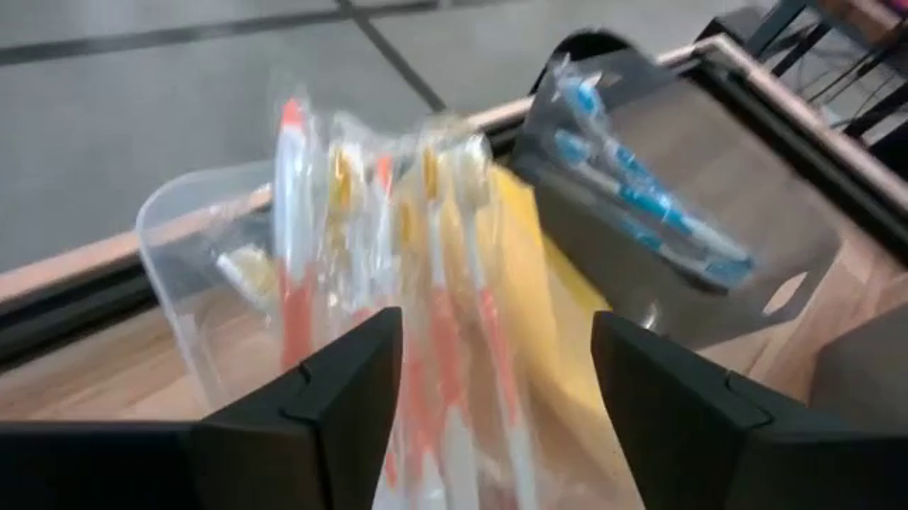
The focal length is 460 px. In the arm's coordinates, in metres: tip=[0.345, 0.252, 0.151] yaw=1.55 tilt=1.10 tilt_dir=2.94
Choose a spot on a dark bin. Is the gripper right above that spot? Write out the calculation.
Dark bin: at (710, 186)
Going straight down, the gripper lands at: (408, 452)
Error right in the image ≈ 0.278 m
Error up in the image ≈ 0.282 m
Image right, in the arm's axes = (cos(yaw), sin(yaw)) = (cos(1.55), sin(1.55)) = (0.021, 1.000)
Image up, in the arm's axes = (-sin(yaw), cos(yaw)) = (-1.000, 0.021)
Move = error right × image right + error up × image up = 0.278 × (0.021, 1.000) + 0.282 × (-1.000, 0.021) = (-0.276, 0.284) m
Goal = tip + move = (0.345, 0.252) + (-0.276, 0.284) = (0.069, 0.536) m
Distance to move = √((-0.276)² + 0.284²) = 0.396 m
Lined up (within 0.02 m)? 0.396 ≥ 0.02, so no
